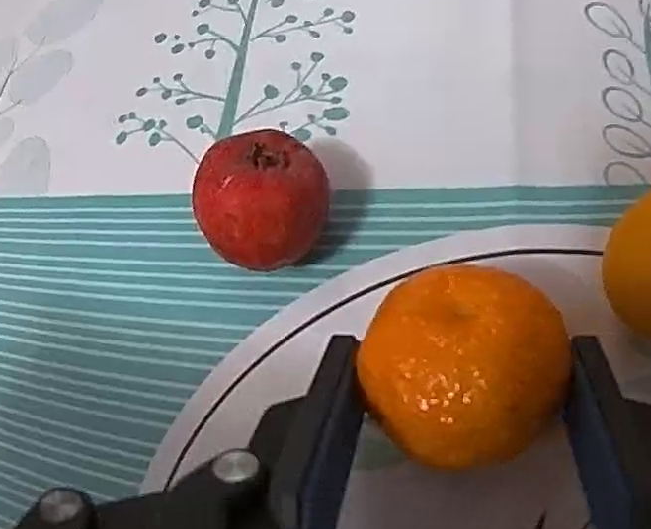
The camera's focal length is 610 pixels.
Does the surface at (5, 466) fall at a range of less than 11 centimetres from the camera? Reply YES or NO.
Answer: NO
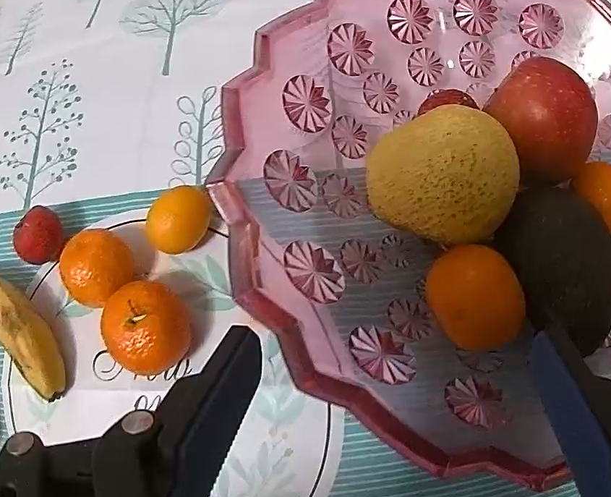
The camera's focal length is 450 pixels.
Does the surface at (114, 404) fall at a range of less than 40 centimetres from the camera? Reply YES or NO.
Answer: YES
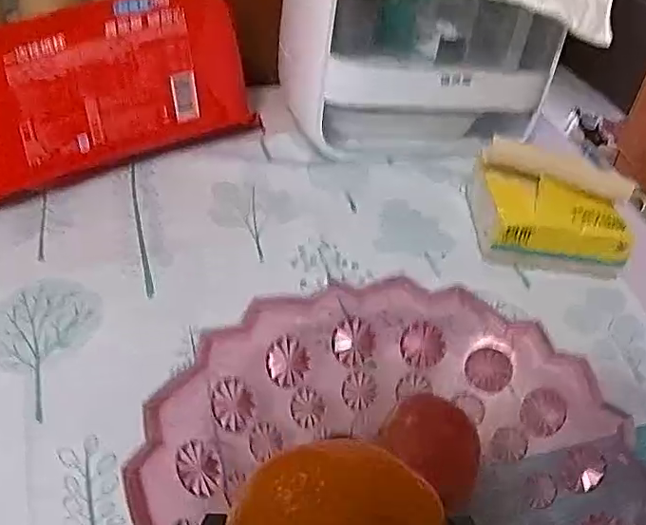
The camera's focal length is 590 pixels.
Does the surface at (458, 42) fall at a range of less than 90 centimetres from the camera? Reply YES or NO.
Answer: YES
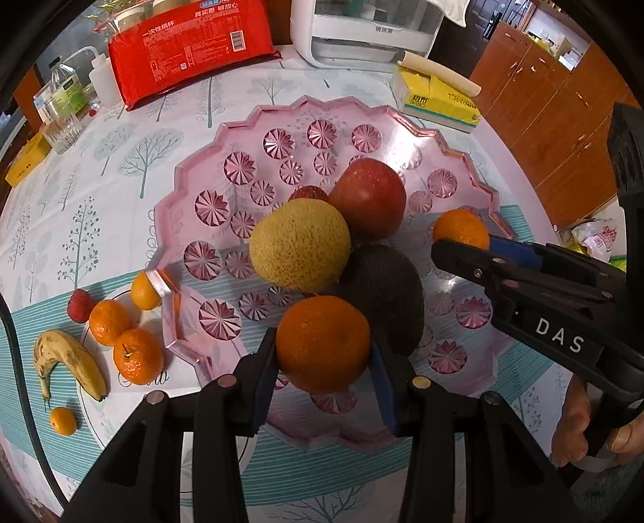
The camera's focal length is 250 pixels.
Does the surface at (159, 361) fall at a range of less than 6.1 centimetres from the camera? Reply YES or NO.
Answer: NO
